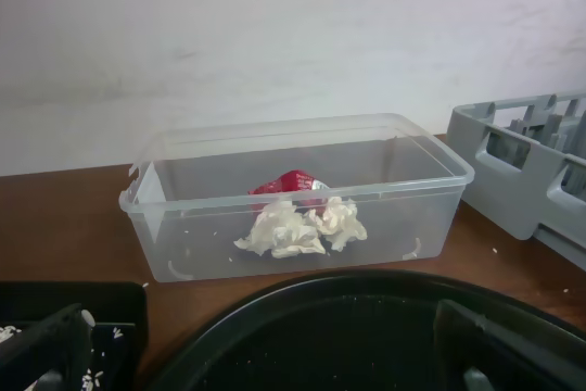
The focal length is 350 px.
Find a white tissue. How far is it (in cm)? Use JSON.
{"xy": [340, 226], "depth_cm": 31.7}
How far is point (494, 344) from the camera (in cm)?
7.1
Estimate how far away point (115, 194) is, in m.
0.515
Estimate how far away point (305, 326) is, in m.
0.292
